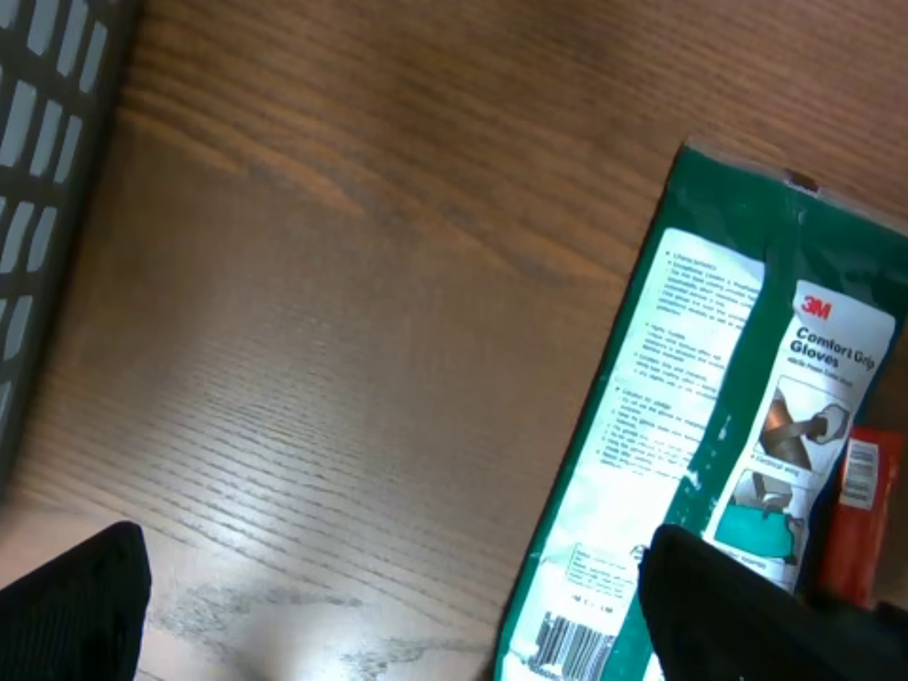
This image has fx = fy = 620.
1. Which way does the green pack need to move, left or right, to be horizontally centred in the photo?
Left
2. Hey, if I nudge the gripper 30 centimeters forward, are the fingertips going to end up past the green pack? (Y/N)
Y
